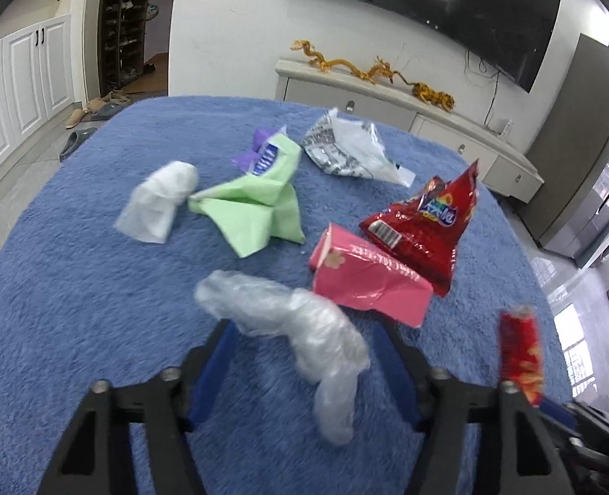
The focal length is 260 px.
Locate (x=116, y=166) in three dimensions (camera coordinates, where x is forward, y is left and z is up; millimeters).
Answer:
(200, 189, 82)

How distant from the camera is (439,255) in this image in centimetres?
16.5

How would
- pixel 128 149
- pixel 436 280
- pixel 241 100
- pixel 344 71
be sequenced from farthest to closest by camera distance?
1. pixel 344 71
2. pixel 241 100
3. pixel 128 149
4. pixel 436 280

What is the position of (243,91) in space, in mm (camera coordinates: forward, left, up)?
(1151, 322, 819)

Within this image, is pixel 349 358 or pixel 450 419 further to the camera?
pixel 349 358

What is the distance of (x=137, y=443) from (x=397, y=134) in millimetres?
453

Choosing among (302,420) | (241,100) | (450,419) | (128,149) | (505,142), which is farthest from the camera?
(505,142)

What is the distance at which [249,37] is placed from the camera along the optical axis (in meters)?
0.923

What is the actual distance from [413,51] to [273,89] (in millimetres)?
768

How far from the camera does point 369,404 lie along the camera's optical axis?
0.118 metres

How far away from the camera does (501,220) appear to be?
0.285 metres

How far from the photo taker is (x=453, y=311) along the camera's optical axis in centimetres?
16.9

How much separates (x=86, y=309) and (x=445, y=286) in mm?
248

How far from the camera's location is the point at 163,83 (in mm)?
1746

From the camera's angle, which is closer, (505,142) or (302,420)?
(302,420)

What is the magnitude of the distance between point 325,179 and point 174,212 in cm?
13.8

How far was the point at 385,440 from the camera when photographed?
105 mm

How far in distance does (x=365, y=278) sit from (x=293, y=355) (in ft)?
0.188

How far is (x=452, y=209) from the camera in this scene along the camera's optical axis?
0.490 feet

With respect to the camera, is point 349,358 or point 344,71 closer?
point 349,358

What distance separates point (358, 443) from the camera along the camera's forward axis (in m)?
0.103

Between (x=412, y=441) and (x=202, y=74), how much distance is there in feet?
4.956

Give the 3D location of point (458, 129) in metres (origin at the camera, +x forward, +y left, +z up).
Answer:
(1.021, -0.762, 0.591)
